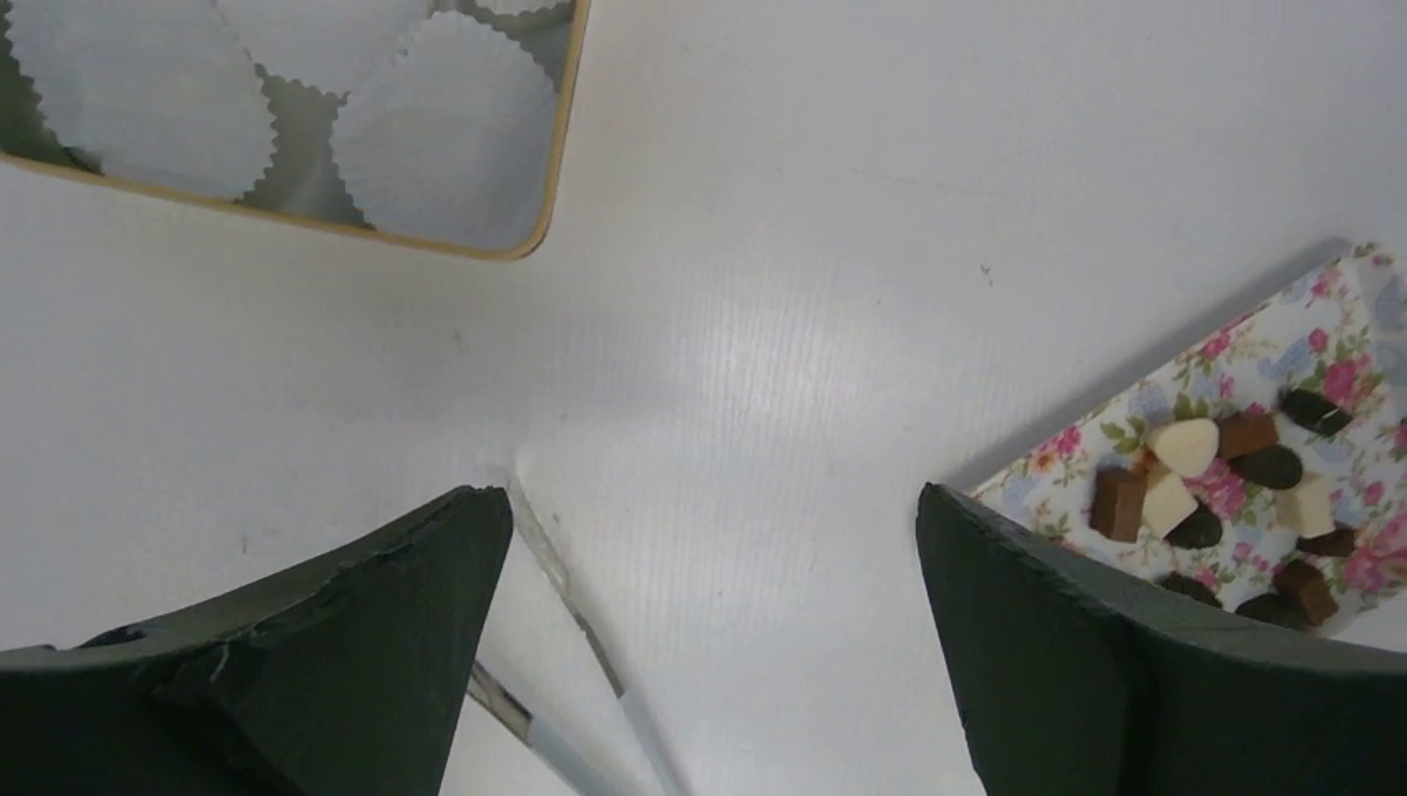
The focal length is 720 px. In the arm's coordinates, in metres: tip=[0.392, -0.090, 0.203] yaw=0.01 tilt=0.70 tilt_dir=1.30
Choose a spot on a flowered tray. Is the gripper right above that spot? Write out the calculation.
Flowered tray: at (1321, 339)
Where the gripper would land: (619, 363)
Offset right in the image ≈ 0.381 m
Offset up in the image ≈ 0.003 m
Image right, in the arm's axes = (cos(yaw), sin(yaw)) = (cos(0.01), sin(0.01)) = (1.000, 0.010)
Image up, in the arm's axes = (-sin(yaw), cos(yaw)) = (-0.010, 1.000)
Move = offset right · image right + offset up · image up = 0.381 · (1.000, 0.010) + 0.003 · (-0.010, 1.000) = (0.381, 0.007) m
New position = tip + move = (0.392, -0.090) + (0.381, 0.007) = (0.773, -0.083) m
Distance to move = √(0.381² + 0.007²) = 0.381 m
Lined up (within 0.02 m)? 0.381 ≥ 0.02, so no
